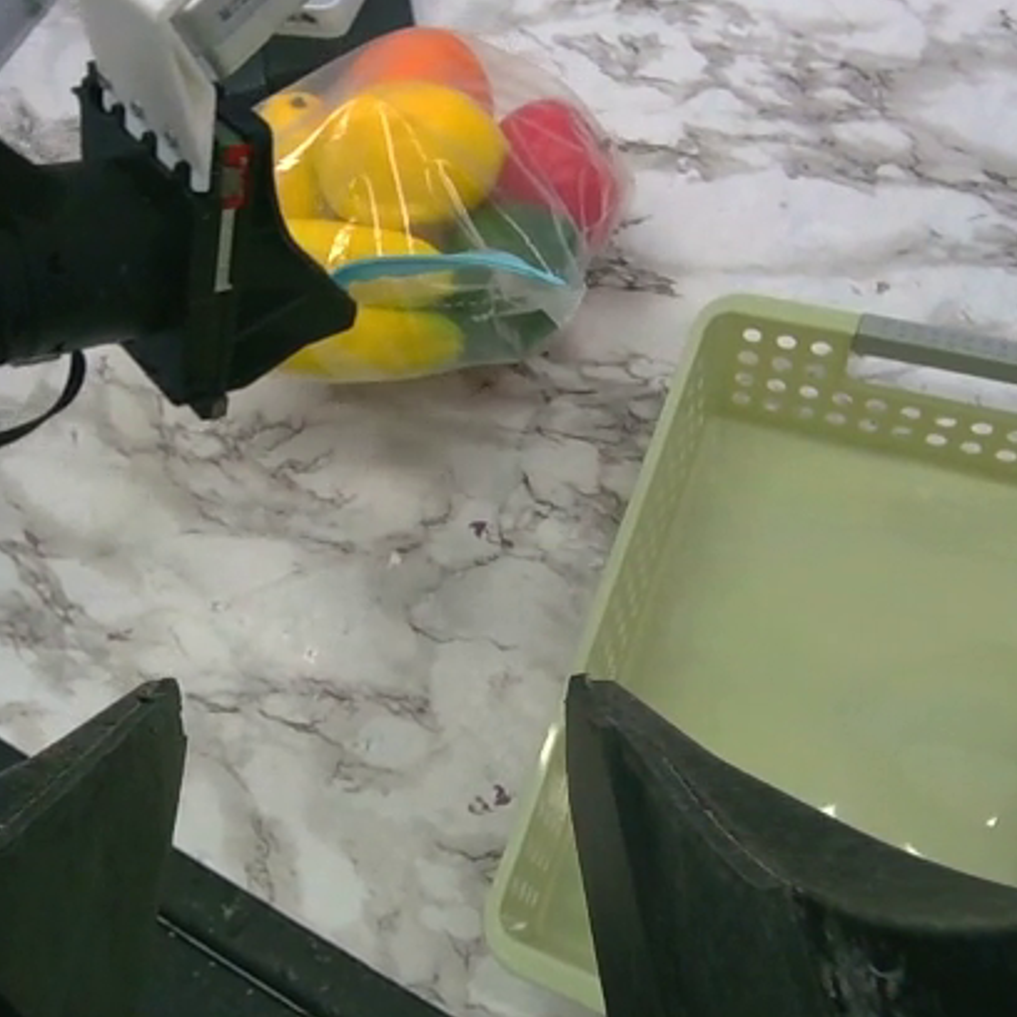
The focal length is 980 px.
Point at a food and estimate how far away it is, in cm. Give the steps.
Pixel: (412, 150)
Endpoints: (320, 189), (492, 122)
Size in the image = √((492 - 320)² + (189 - 122)²) = 185 px
True size ≈ 7.9 cm
Distance = focal length · true size / size in the image = 980 · 7.9 / 185 = 41.8 cm
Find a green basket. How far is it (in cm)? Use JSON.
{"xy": [916, 599], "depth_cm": 43.7}
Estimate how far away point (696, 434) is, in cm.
47.4
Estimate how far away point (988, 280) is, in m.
0.494
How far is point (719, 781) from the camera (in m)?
0.100
